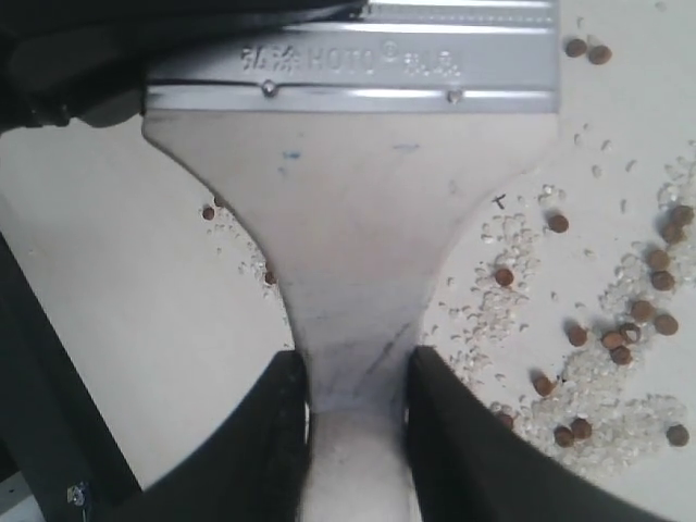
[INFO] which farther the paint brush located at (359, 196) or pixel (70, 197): Pixel (70, 197).
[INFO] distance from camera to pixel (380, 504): 4.3 in.
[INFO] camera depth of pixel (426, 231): 3.9 in.
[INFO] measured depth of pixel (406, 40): 3.7 in.
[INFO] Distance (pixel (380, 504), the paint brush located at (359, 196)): 2.4 in.
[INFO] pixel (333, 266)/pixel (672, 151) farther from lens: Pixel (672, 151).
